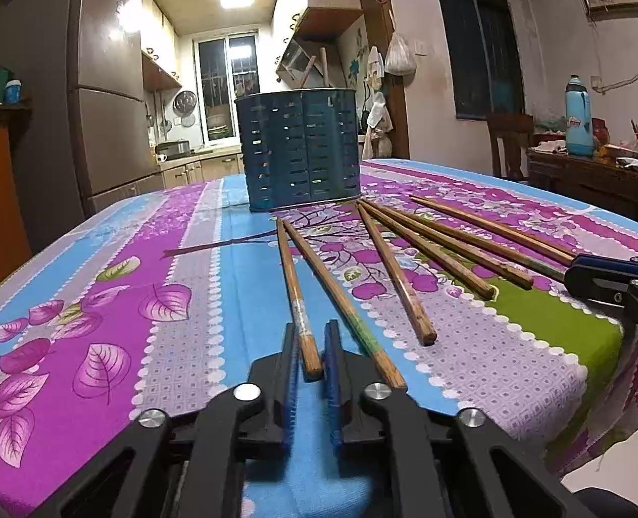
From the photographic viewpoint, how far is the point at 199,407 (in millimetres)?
101

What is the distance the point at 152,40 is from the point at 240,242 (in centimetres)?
257.9

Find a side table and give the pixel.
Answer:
(614, 174)

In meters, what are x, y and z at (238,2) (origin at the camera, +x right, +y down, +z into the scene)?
(-0.762, -2.499, 2.188)

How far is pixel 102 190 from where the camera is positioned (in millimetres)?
783

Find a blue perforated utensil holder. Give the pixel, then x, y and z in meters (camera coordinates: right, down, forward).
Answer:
(303, 149), at (-0.017, -0.126, 0.345)

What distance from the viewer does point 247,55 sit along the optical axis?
309.7cm

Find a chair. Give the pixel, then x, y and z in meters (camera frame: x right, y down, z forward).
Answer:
[507, 140], at (1.249, -0.771, 1.671)

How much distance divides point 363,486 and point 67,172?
1.035 m

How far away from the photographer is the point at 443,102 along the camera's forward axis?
1532mm

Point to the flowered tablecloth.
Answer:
[190, 260]

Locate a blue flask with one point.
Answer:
(578, 114)

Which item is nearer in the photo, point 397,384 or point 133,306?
point 397,384

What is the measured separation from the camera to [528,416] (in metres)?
0.079

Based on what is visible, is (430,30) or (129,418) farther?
(430,30)

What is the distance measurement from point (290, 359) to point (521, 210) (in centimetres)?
31.4

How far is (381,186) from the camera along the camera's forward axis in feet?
1.469

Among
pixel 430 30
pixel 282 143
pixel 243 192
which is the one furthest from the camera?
pixel 430 30

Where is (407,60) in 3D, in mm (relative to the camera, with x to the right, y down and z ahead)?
(476, -1038, 1346)

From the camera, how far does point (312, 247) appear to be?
0.242 metres

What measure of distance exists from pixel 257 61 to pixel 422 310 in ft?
12.917

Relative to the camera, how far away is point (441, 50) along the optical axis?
1.418 meters
